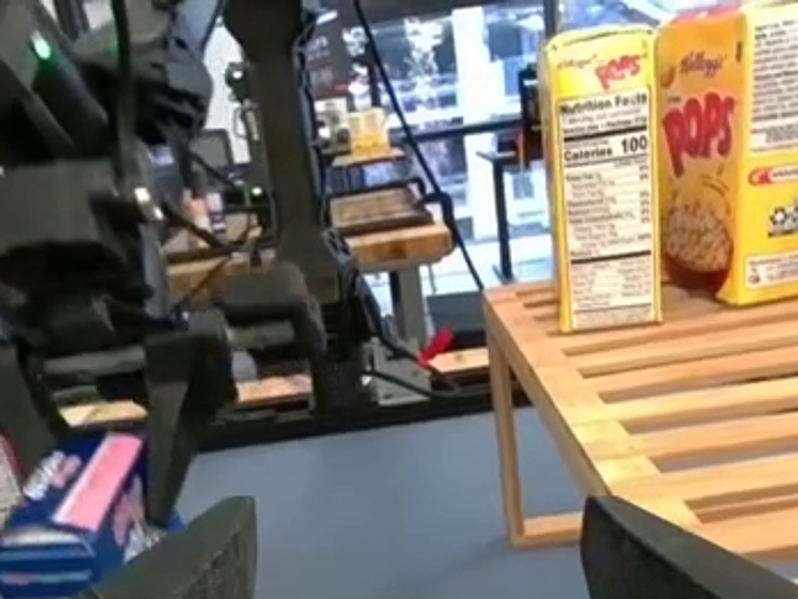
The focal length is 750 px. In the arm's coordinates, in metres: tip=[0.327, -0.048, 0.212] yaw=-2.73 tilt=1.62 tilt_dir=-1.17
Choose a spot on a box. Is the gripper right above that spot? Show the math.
Box: at (74, 524)
Going straight down, the gripper lands: below the image
Gap right in the image ~ -0.114 m
Gap up in the image ~ 0.127 m
Image right, in the arm's axes = (cos(yaw), sin(yaw)) = (cos(-2.73), sin(-2.73)) = (-0.916, -0.400)
Image up, in the arm's axes = (-sin(yaw), cos(yaw)) = (0.400, -0.916)
Move = gap right * image right + gap up * image up = -0.114 * (-0.916, -0.400) + 0.127 * (0.400, -0.916) = (0.155, -0.071) m
Goal = tip + move = (0.327, -0.048) + (0.155, -0.071) = (0.482, -0.119) m
Distance to move = sqrt(0.155**2 + (-0.071)**2) = 0.170 m
Lined up (within 0.02 m)? 0.170 >= 0.02, so no
